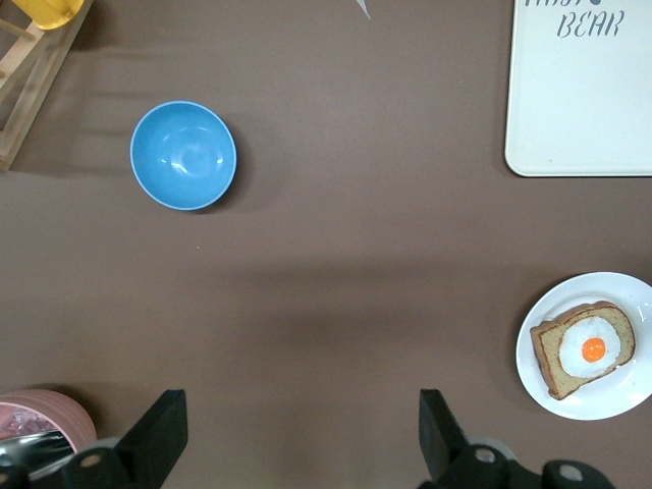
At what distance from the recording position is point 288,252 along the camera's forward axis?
56.9cm

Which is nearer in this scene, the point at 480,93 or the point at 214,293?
the point at 480,93

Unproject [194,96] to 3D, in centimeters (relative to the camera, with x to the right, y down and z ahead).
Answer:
(-18.5, -20.9, 53.6)

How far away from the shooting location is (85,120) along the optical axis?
54.3 centimetres

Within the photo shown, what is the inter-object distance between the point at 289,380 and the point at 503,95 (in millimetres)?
509

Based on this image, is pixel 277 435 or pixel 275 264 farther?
pixel 277 435

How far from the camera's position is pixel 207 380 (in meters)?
0.603

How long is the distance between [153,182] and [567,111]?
1.851ft

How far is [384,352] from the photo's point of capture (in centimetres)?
59.2

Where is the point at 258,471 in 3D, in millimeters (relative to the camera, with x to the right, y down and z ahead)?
(-114, 356, 628)

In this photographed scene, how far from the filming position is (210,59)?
52.8 cm

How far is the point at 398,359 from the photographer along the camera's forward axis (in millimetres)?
593

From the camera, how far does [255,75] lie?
1.740 ft

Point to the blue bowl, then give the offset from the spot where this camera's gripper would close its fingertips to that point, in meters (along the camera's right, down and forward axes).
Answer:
(183, 156), offset (-0.188, -0.189, 0.373)

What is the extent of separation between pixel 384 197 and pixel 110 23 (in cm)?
43.6

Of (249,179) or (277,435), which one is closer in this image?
(249,179)

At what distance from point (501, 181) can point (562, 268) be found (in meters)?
0.158

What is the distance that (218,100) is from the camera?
1.759 ft
